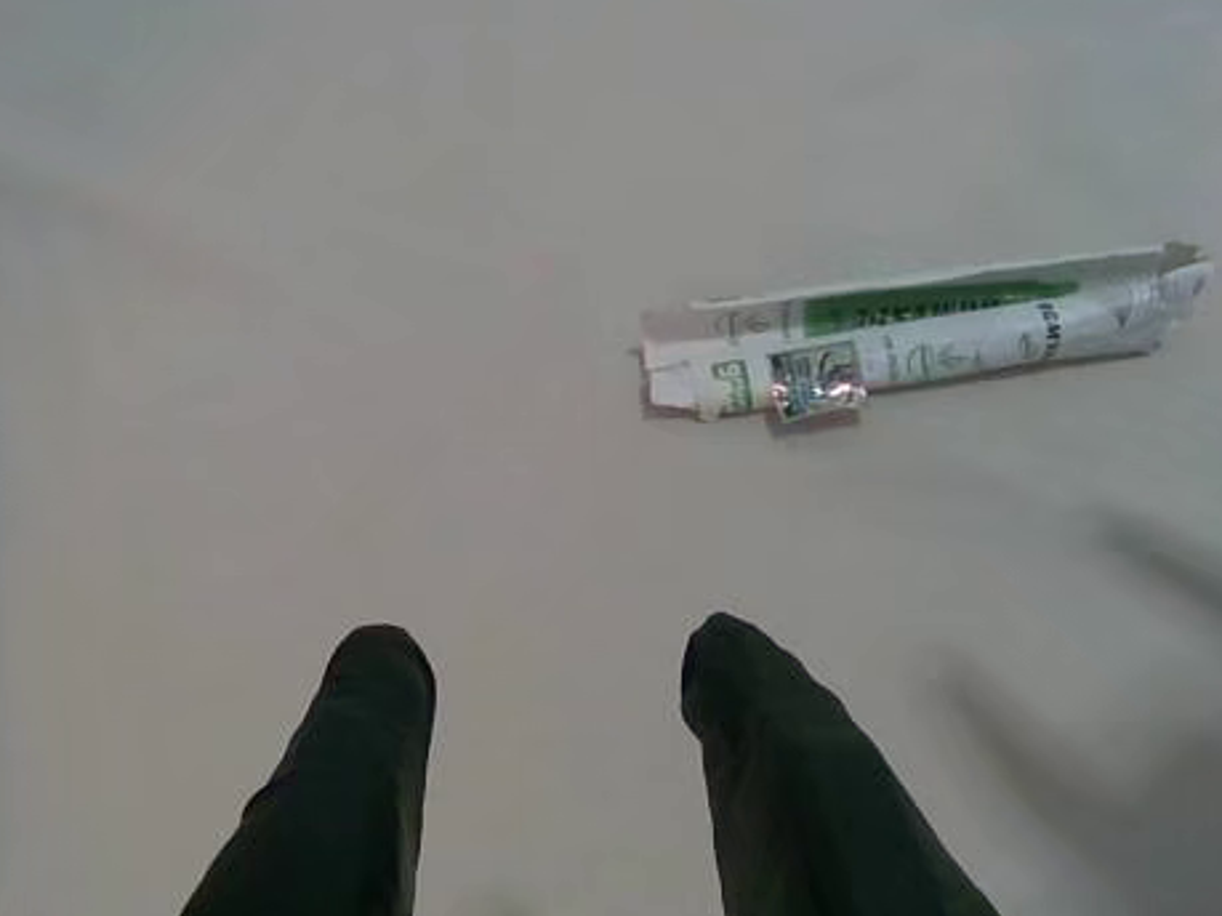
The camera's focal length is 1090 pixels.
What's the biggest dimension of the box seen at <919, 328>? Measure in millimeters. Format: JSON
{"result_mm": 136}

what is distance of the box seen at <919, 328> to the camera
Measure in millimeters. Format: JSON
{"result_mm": 280}

